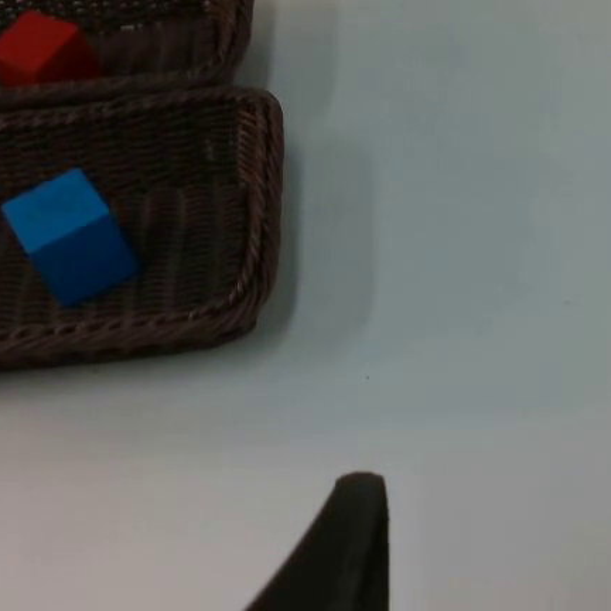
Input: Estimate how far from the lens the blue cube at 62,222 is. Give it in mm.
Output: 485 mm
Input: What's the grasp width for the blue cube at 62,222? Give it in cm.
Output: 4.9 cm
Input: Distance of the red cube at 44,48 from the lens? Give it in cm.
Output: 59.5 cm
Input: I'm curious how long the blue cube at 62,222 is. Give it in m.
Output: 0.069 m
